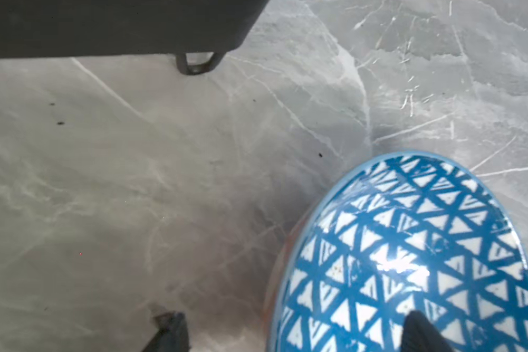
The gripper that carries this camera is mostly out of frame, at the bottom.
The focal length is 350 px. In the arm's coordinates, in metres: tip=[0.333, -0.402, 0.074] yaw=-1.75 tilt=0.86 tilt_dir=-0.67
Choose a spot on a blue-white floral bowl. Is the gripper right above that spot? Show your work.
Blue-white floral bowl: pixel (407, 240)
Going straight down, the gripper lands at: (227, 301)
Offset right in the image ≈ 0.078 m
Offset up in the image ≈ 0.020 m
Image right, in the arm's axes = (cos(yaw), sin(yaw)) = (cos(-1.75), sin(-1.75)) = (-0.178, -0.984)
Image up, in the arm's axes = (-sin(yaw), cos(yaw)) = (0.984, -0.178)
Move = offset right · image right + offset up · image up = 0.078 · (-0.178, -0.984) + 0.020 · (0.984, -0.178) = (0.006, -0.080) m
New position = tip + move = (0.333, -0.402) + (0.006, -0.080) = (0.339, -0.482) m
Length of the move = √(0.006² + (-0.080)²) = 0.080 m
Lined up (within 0.02 m)? 0.080 ≥ 0.02, so no
